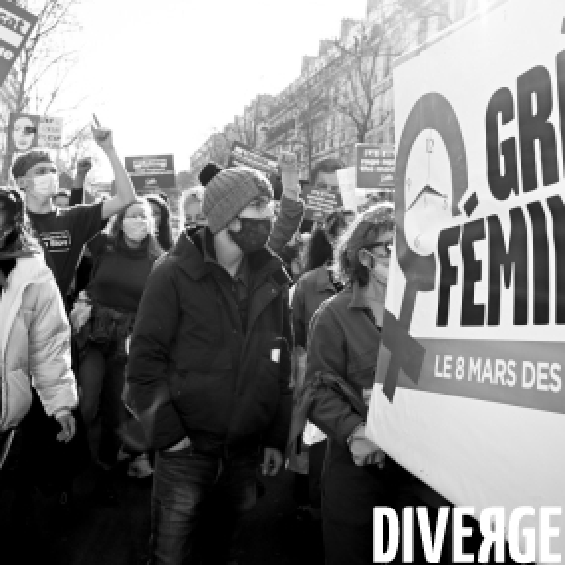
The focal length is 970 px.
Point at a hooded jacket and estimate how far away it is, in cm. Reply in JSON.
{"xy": [16, 310], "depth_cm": 295.9}
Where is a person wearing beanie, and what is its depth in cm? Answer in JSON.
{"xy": [64, 268], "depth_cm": 426.0}
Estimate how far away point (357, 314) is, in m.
2.775
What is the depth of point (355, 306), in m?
2.769
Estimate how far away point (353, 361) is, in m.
2.721
